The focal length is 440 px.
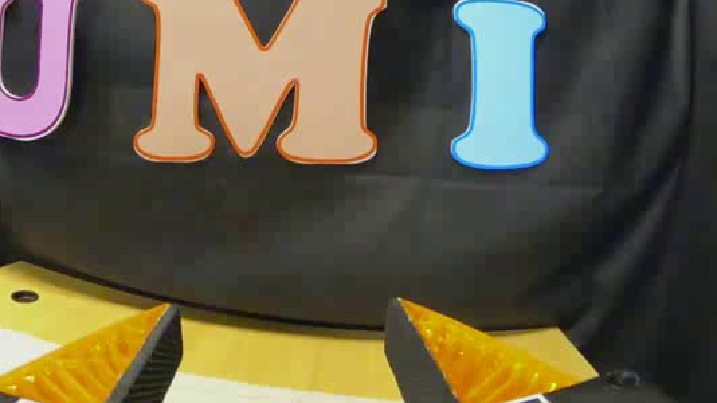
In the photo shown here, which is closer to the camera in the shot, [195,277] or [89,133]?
[89,133]

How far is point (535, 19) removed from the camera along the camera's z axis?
0.596 metres

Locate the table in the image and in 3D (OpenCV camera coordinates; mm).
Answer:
(255, 348), at (-146, 263, 621)

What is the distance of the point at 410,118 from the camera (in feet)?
1.952

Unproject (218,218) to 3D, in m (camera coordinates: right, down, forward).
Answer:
(-0.198, 0.031, 0.593)

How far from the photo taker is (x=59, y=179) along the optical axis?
53.3 cm

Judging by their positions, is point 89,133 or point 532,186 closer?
point 89,133

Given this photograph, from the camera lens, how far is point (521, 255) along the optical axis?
0.672 meters

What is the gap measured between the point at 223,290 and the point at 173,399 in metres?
0.234

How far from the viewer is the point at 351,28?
0.541 meters

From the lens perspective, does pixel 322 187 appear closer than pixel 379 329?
Yes

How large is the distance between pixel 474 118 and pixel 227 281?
0.462 metres

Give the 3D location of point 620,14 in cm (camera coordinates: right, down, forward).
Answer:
(50.8, -35.0, 62.0)

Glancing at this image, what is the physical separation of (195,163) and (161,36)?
0.662ft

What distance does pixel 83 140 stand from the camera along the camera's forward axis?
517 mm

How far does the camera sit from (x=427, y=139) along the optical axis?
23.84 inches

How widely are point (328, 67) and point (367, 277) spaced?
352 mm

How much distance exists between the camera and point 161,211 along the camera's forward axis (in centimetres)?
57.8
